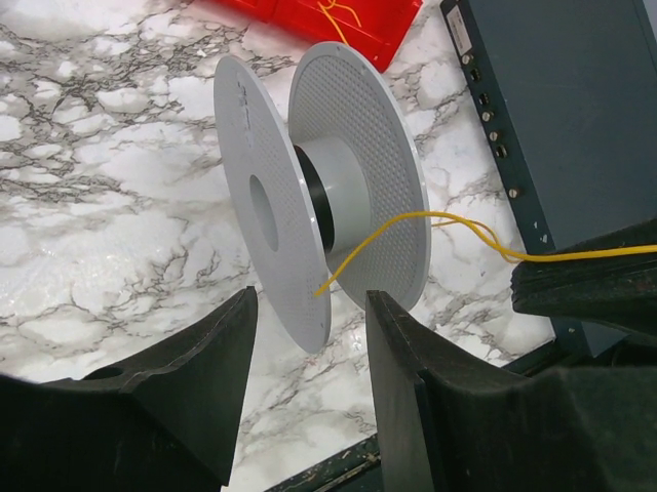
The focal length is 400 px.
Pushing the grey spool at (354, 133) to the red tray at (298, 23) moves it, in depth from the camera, farther
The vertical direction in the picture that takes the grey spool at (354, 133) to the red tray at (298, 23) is up.
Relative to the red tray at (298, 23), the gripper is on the right.
